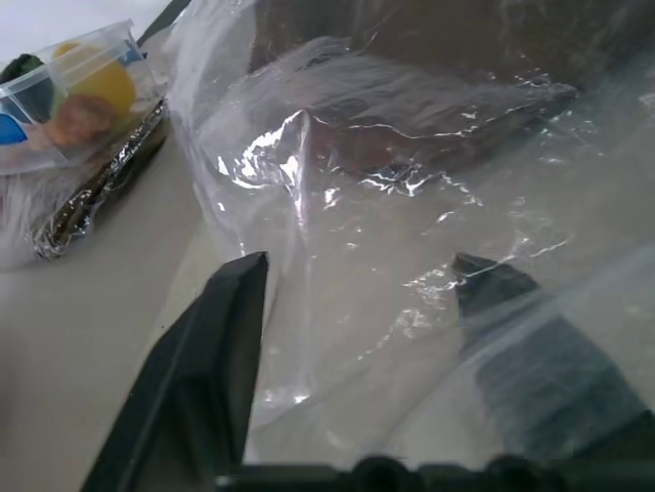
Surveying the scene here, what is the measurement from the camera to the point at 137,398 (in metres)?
0.064

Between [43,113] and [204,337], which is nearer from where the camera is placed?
[204,337]

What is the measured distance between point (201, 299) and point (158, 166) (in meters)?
0.300

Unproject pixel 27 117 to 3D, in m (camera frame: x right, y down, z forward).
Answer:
(-0.221, -0.096, 0.291)

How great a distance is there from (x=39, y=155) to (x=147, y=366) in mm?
333

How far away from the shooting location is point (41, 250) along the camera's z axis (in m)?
0.296

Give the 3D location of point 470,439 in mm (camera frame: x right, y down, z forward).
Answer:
(38, 51, 106)

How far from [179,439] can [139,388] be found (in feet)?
0.034

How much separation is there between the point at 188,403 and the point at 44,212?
1.002 ft

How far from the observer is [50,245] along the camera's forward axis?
0.290 m

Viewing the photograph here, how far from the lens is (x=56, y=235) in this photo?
11.45 inches

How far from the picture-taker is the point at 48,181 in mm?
313

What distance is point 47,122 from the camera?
0.299 meters

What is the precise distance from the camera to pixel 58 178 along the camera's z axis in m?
0.313

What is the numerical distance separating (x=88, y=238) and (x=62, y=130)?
0.086 metres

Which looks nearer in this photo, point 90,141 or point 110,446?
point 110,446

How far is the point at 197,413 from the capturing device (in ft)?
0.218

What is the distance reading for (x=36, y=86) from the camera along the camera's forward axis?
29.0 cm

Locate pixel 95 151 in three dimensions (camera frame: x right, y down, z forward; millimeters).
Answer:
(-193, -80, 331)
